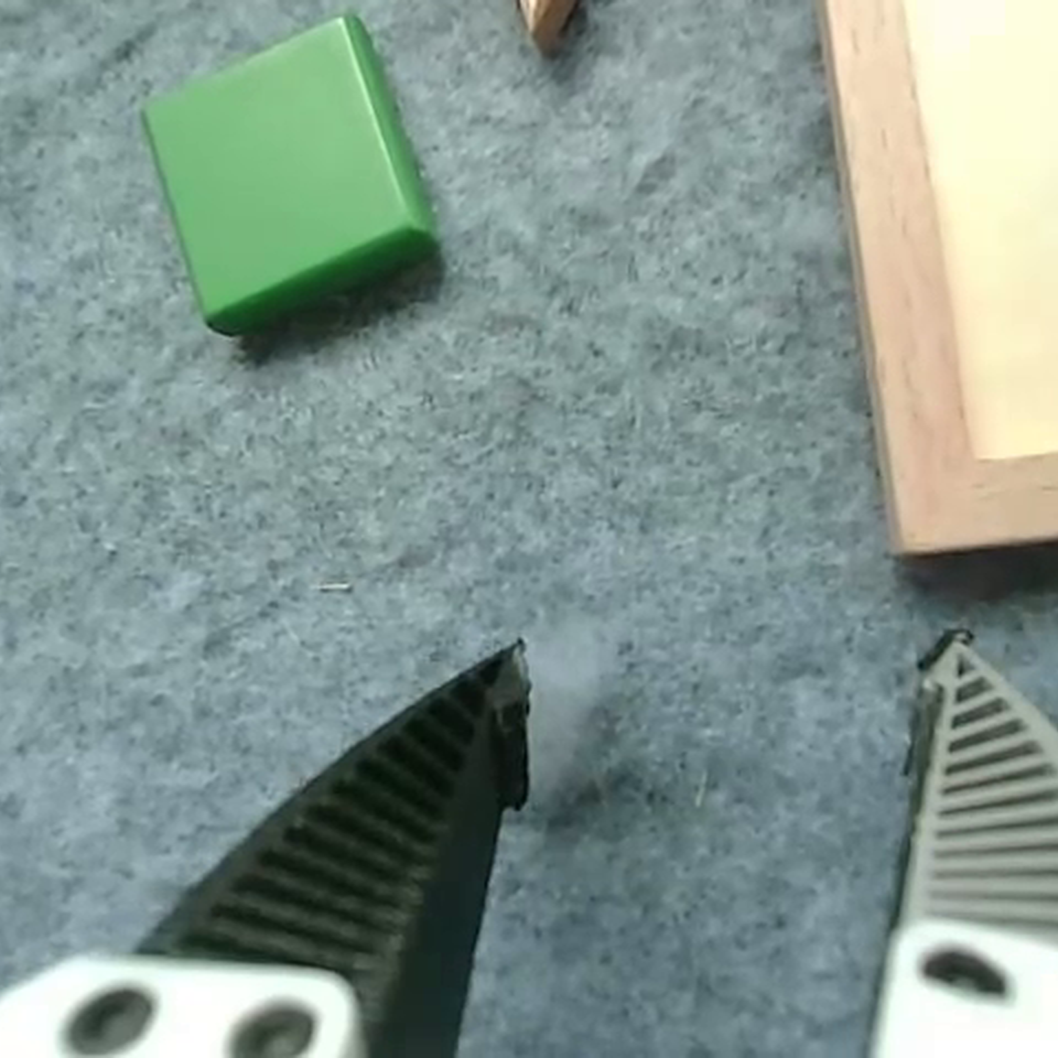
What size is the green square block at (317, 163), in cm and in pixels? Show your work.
Actual size: about 3.5 cm
Edge pixels: (174, 222), (401, 130)
Size in pixels = sqrt((401 - 174)^2 + (222 - 130)^2) = 245 px
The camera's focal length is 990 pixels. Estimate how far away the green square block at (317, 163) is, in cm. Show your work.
Depth = focal length * actual size / size in pixels = 990 * 3.5 / 245 = 14.1 cm
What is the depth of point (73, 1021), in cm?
7.1
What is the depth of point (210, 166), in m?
0.142
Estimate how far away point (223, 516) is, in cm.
14.8
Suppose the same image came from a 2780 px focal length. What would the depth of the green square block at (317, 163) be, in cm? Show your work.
Depth = focal length * actual size / size in pixels = 2780 * 3.5 / 245 = 39.7 cm
